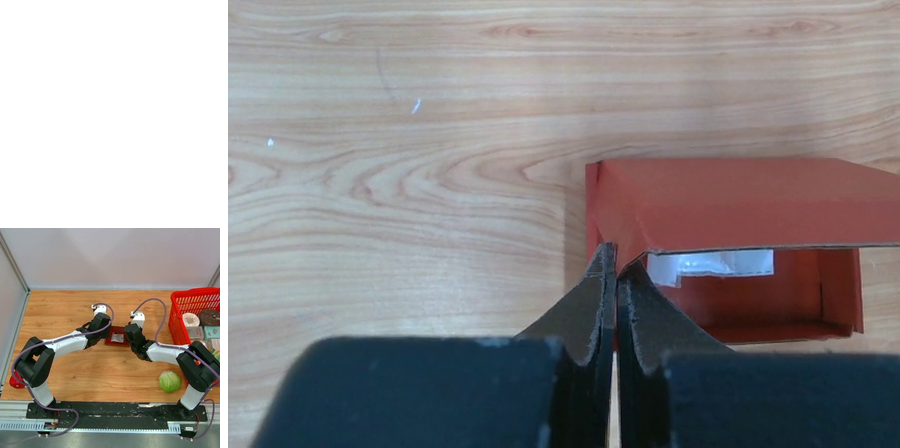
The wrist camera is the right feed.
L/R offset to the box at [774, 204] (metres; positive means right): 0.047
